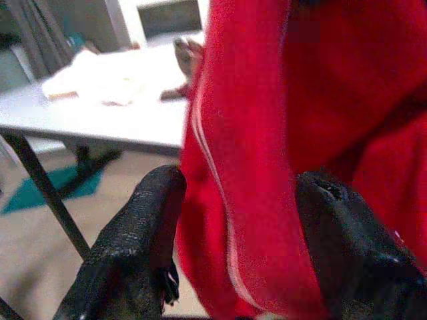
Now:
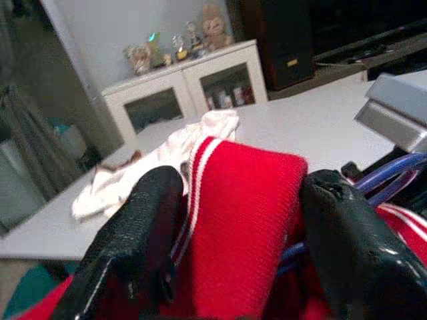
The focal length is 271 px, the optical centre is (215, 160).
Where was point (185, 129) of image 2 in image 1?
[197, 34]
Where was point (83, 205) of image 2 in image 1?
[57, 83]
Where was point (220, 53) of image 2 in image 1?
out of view
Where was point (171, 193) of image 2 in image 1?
on the gripper
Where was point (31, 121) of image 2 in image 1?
[36, 14]
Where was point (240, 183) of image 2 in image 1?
moved
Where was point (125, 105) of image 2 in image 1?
[137, 8]
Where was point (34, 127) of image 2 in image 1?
[39, 23]
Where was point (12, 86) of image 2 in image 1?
out of view
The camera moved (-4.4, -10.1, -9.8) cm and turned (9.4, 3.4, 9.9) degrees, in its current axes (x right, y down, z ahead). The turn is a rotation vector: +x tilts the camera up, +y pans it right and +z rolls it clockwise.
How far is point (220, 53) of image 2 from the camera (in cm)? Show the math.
In image 1: out of view, so can't triangulate
Depth ≈ 114.9 cm
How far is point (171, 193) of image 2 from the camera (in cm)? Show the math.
In image 1: it moves with the camera, so can't triangulate
Depth ≈ 9.2 cm
